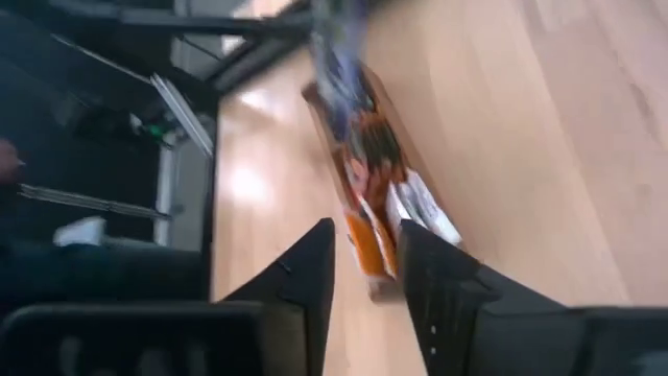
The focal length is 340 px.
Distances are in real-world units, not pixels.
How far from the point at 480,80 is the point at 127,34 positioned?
47.0 centimetres

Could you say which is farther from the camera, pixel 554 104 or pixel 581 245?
pixel 554 104

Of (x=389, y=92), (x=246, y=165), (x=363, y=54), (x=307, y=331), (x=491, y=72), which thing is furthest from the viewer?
(x=246, y=165)

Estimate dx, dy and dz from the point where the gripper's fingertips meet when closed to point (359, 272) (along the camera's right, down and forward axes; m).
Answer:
(0.016, 0.070, 0.246)

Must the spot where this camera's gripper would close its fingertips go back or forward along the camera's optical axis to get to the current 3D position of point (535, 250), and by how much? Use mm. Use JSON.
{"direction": "forward", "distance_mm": 155}

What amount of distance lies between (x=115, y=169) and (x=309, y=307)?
8.362 feet

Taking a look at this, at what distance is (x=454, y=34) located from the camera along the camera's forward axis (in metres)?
0.355

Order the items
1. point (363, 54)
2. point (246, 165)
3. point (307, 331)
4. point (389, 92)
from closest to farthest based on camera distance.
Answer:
point (307, 331)
point (389, 92)
point (363, 54)
point (246, 165)

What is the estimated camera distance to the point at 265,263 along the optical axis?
1.453 feet

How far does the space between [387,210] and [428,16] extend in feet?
0.805

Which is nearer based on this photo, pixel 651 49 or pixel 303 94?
pixel 651 49

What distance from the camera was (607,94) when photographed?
26.0cm

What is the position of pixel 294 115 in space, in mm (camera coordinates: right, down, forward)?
(-55, -101, 480)

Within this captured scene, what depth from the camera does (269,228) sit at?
1.494ft

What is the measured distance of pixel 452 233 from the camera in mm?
241

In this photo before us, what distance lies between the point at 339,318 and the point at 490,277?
0.310 metres

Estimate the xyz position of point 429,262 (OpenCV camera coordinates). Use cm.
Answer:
(2.3, 1.8, 8.1)

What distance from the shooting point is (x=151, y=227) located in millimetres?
2217

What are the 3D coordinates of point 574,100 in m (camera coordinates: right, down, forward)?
(0.195, -0.070, 0.273)

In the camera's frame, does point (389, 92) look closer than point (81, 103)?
Yes

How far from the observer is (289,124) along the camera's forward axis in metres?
0.482

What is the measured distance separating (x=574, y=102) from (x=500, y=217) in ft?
0.358

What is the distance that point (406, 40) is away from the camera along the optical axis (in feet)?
1.284

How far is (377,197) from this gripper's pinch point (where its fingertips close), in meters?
0.175

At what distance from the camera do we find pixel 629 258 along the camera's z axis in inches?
9.04

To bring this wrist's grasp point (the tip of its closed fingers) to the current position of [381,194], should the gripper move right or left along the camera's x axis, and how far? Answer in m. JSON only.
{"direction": "right", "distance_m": 0.028}

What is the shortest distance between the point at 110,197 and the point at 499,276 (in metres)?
2.465
